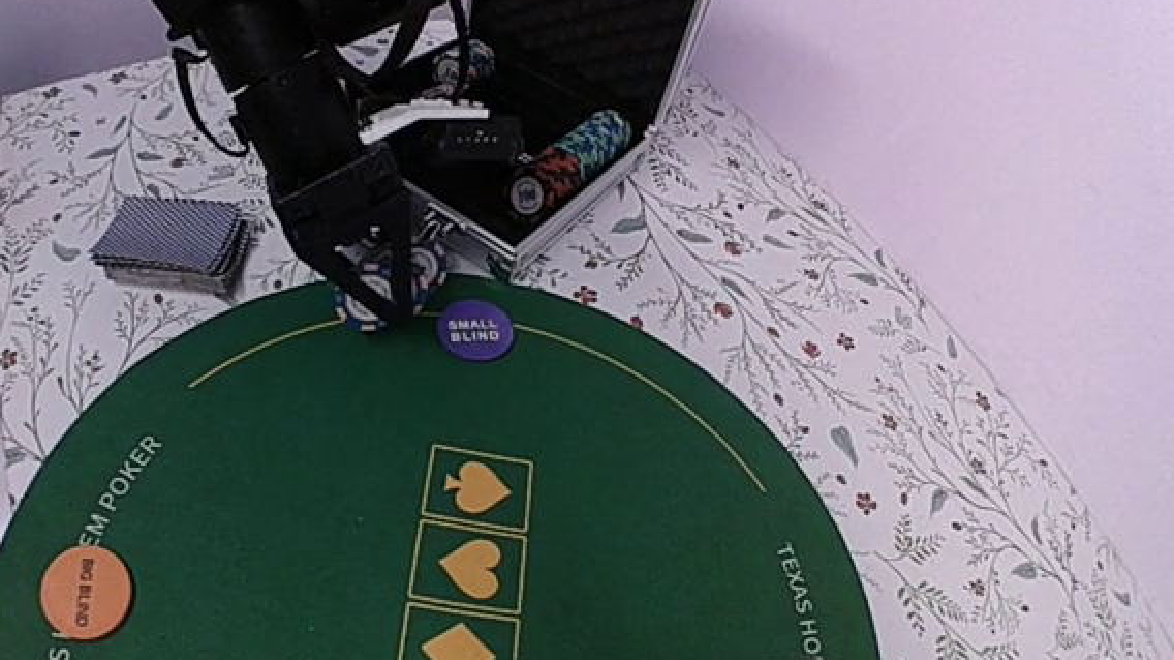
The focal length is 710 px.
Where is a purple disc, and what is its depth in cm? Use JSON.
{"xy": [478, 332], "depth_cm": 42.7}
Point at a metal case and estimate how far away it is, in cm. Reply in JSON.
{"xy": [464, 232], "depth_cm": 45.0}
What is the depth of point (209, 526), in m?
0.320
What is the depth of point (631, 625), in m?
0.334
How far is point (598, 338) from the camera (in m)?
0.450
